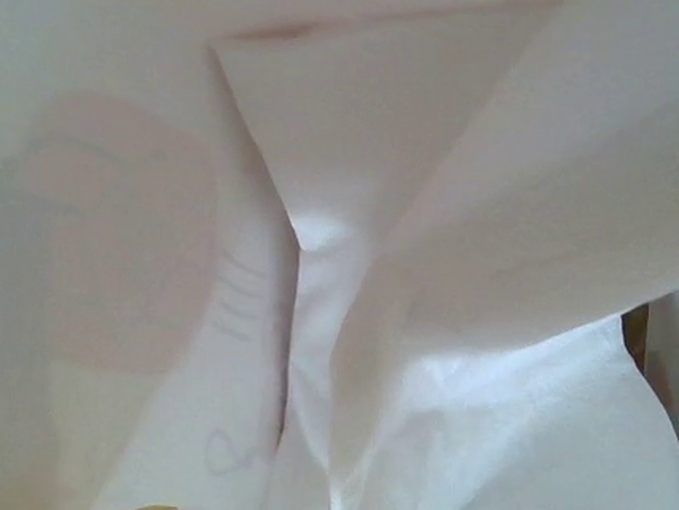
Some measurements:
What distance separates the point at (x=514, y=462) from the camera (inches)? roughly 6.1 in
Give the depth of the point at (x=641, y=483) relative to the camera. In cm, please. roughly 15.1 cm
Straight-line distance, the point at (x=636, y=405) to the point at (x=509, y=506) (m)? roughly 0.045 m
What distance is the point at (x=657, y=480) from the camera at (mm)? roughly 151 mm
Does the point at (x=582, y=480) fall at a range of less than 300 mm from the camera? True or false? true
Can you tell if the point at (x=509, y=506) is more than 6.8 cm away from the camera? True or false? true
